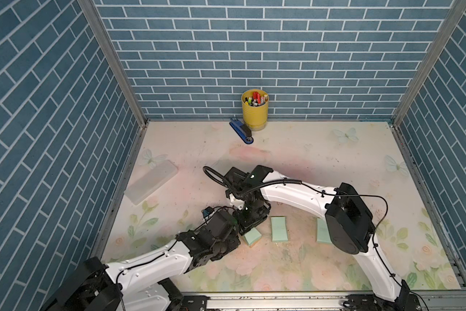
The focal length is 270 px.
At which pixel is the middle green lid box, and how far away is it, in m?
(279, 225), 0.892 m
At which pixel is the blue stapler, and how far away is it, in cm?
(240, 129), 115.0 cm
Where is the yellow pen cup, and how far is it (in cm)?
(256, 118), 114.5 cm
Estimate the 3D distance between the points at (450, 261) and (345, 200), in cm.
55.8
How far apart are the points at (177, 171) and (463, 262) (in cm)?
105.2
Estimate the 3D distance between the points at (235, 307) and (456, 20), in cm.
115.1
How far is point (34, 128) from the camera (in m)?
0.666
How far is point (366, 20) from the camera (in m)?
0.917
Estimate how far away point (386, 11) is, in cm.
88.9
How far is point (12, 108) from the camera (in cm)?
60.2
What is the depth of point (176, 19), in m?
0.912
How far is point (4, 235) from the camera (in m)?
0.590
